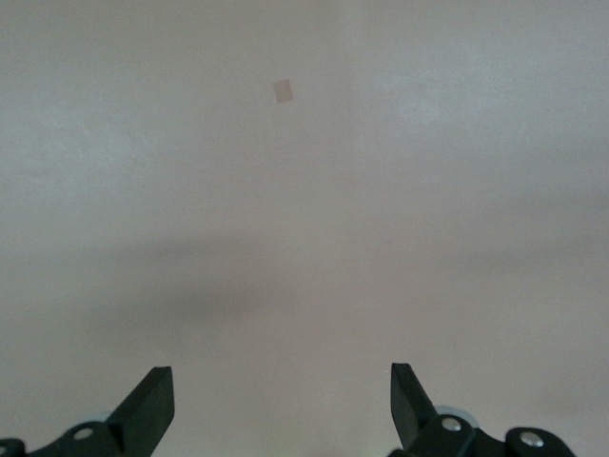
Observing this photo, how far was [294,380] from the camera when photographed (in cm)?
61.1

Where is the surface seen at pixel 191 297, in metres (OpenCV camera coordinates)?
(-0.182, 0.102, 0.581)

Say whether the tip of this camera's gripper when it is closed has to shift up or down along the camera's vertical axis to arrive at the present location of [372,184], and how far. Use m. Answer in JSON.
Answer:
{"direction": "up", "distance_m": 0.134}

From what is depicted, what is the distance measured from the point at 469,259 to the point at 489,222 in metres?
0.064

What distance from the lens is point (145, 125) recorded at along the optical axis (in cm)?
52.8

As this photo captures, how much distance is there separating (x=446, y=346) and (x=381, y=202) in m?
0.263

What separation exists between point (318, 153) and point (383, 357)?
344 mm

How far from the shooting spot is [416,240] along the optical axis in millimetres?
564

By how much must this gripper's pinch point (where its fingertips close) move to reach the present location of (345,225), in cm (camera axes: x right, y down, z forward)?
(6.8, -7.4, 39.5)

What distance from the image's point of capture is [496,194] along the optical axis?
0.551 meters

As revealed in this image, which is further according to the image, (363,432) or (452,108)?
(363,432)

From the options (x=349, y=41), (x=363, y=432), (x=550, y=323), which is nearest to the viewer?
(x=349, y=41)

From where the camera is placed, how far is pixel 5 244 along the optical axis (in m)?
0.561

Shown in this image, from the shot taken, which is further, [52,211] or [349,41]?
[52,211]

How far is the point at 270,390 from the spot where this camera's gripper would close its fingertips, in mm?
496

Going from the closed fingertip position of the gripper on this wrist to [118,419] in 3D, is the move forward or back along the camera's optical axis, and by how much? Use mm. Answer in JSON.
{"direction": "back", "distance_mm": 51}

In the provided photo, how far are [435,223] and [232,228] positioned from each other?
30.7cm

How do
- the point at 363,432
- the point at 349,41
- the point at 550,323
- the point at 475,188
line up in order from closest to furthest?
the point at 349,41
the point at 475,188
the point at 550,323
the point at 363,432

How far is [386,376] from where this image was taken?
0.610 m

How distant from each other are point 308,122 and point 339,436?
0.523m

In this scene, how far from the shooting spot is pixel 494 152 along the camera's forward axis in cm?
53.8

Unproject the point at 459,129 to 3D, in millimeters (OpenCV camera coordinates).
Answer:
(219, -150, 531)

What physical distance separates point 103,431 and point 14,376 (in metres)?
0.679

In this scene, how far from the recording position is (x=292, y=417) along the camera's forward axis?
2.050 ft

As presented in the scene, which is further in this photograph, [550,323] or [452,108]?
[550,323]

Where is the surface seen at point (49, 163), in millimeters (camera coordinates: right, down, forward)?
(-379, -102, 538)

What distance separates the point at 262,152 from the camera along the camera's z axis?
537 millimetres
